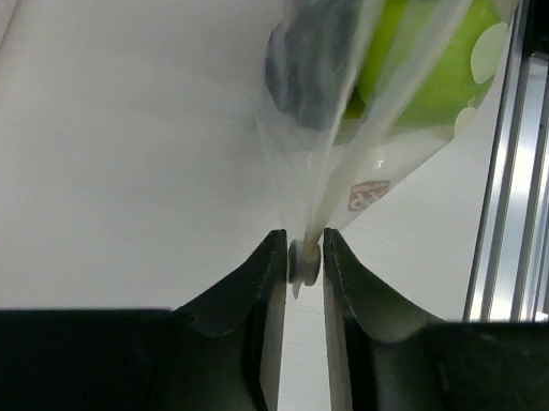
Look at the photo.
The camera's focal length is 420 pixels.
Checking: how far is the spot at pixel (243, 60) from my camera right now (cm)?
35.4 centimetres

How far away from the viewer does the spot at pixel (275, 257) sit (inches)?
4.5 inches

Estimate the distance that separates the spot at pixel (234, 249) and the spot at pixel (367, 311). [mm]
271 millimetres

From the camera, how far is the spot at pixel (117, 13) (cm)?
34.4 centimetres

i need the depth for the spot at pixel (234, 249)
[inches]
13.5 inches

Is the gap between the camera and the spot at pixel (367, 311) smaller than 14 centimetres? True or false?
true

